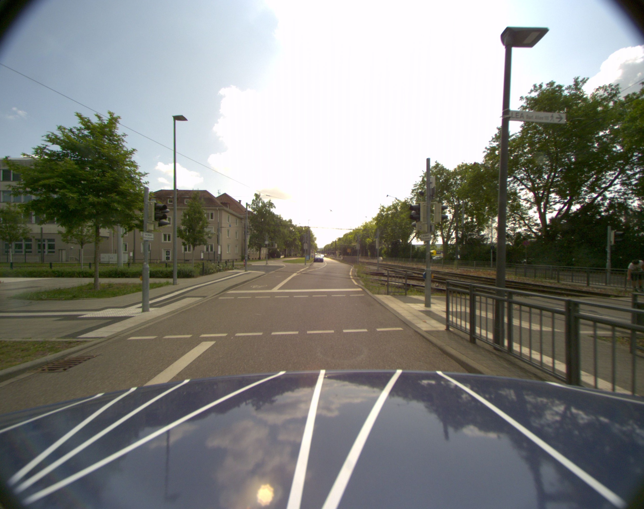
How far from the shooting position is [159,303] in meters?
8.15

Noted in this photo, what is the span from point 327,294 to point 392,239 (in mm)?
68987

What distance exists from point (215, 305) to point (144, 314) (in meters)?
1.90

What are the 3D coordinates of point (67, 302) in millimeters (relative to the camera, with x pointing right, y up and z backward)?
(-9423, -1660, -8320)

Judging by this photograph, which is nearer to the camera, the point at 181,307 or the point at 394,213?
the point at 181,307

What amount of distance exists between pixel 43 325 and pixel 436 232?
5657cm

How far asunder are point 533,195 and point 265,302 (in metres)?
37.7

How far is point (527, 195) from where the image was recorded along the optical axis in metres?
27.4

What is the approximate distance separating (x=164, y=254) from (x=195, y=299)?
1609 inches

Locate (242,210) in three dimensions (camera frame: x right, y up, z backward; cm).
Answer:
(-2246, 1279, -6270)

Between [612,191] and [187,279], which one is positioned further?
[612,191]

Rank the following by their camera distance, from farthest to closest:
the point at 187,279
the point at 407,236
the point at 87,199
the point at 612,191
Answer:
the point at 407,236, the point at 612,191, the point at 187,279, the point at 87,199

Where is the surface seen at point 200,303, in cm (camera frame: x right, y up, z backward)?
(-440, -166, -807)

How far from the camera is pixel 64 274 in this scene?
14.5 metres

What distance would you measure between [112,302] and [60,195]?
4369mm

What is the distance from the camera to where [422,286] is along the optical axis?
31.0 feet

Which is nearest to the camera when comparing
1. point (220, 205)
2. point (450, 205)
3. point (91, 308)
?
point (91, 308)

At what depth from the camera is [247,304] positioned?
782cm

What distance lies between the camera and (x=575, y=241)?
22.2m

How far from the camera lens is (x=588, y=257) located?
832 inches

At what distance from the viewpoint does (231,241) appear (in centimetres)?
4586

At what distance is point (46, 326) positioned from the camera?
5580 mm

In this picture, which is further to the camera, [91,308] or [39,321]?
[91,308]
